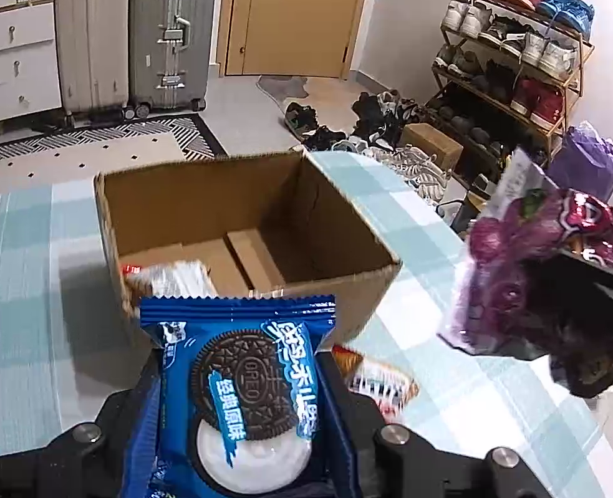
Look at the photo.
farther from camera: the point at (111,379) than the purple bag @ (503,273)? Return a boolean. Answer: True
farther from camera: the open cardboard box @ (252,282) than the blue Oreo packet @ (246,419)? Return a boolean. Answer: True
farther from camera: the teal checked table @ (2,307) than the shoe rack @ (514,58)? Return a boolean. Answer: False
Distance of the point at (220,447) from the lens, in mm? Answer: About 85 millimetres.
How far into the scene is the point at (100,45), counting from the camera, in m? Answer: About 1.426 metres.
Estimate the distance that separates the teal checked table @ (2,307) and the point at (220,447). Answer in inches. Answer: About 15.5 inches.
